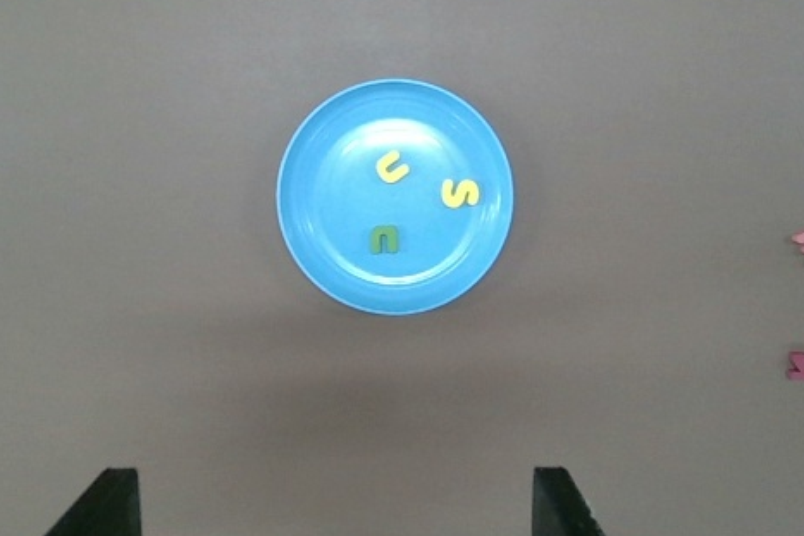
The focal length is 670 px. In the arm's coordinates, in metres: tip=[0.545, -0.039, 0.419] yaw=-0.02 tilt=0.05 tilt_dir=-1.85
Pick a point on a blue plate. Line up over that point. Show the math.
Blue plate: pixel (396, 178)
Going straight down, the gripper lands at: (375, 236)
Gap right in the image ≈ 0.020 m
Gap up in the image ≈ 0.049 m
Image right, in the arm's axes = (cos(yaw), sin(yaw)) = (cos(-0.02), sin(-0.02)) = (1.000, -0.020)
Image up, in the arm's axes = (-sin(yaw), cos(yaw)) = (0.020, 1.000)
Move = gap right × image right + gap up × image up = 0.020 × (1.000, -0.020) + 0.049 × (0.020, 1.000) = (0.021, 0.049) m
Goal = tip + move = (0.545, -0.039) + (0.021, 0.049) = (0.566, 0.010) m
Distance to move = √(0.021² + 0.049²) = 0.053 m
Lined up to begin with (within 0.02 m)? 0.053 ≥ 0.02, so no
